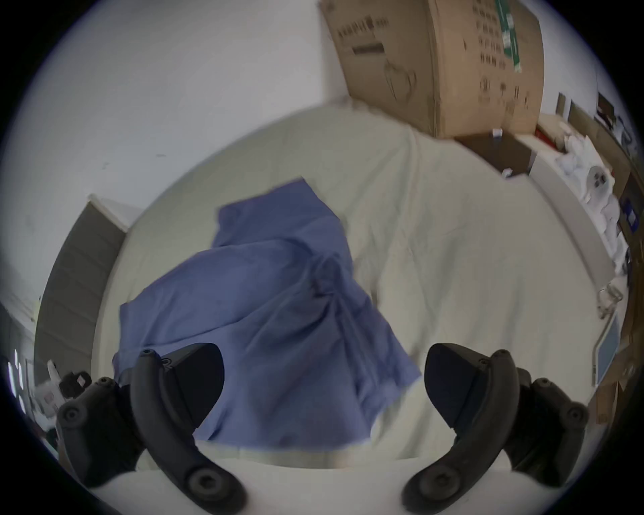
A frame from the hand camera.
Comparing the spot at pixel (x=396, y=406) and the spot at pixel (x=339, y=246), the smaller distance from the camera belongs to the spot at pixel (x=396, y=406).
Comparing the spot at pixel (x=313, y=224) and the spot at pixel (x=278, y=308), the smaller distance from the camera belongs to the spot at pixel (x=278, y=308).
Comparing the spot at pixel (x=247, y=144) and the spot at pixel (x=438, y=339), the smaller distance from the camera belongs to the spot at pixel (x=438, y=339).
